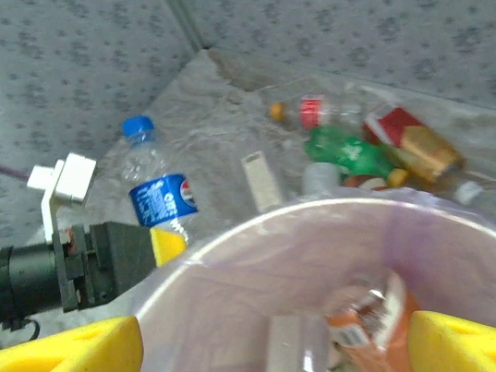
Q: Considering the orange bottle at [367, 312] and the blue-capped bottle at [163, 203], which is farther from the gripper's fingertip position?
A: The blue-capped bottle
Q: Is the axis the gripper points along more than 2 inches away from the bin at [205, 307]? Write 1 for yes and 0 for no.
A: 1
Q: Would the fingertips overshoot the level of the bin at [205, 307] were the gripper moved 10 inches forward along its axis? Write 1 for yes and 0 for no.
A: 1
